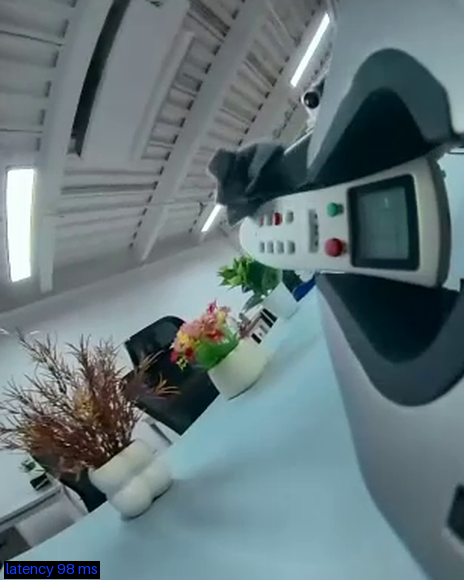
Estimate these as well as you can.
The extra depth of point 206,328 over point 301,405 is 0.21 meters.
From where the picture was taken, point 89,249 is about 3.21 meters away.
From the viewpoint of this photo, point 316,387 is 0.27 meters away.
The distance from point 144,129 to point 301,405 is 2.80 meters.
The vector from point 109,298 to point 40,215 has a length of 1.77 meters.
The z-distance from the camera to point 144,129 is 2.02 meters.
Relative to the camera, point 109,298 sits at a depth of 3.32 meters.
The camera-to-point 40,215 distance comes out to 1.78 meters.
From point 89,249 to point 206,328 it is 3.58 meters.
